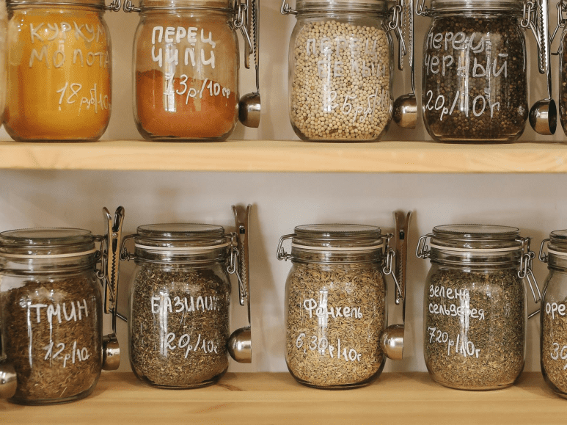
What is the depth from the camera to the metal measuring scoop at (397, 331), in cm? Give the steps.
Opposite edges: (403, 212), (391, 358)
Real size across the line of sight ≈ 22.2 cm
Size in pixels = sqrt((403 - 391)^2 + (358 - 212)^2) = 146 px
Focal length ≈ 700 px
Distance from the camera = focal length * real size / size in pixels = 700 * 22.2 / 146 = 106.4 cm
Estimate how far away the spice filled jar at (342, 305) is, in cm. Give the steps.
Opposite edges: (335, 223), (335, 387)
Real size across the line of sight ≈ 22.4 cm
Size in pixels = 387 - 223 = 164 px
Distance from the camera = focal length * real size / size in pixels = 700 * 22.4 / 164 = 95.6 cm
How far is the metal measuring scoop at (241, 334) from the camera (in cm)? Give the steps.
Opposite edges: (240, 204), (240, 363)
Real size across the line of sight ≈ 23.4 cm
Size in pixels = 363 - 204 = 159 px
Distance from the camera = focal length * real size / size in pixels = 700 * 23.4 / 159 = 103.0 cm
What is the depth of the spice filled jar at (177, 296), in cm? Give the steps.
Opposite edges: (177, 223), (177, 388)
Real size across the line of sight ≈ 22.3 cm
Size in pixels = 388 - 223 = 165 px
Distance from the camera = focal length * real size / size in pixels = 700 * 22.3 / 165 = 94.6 cm
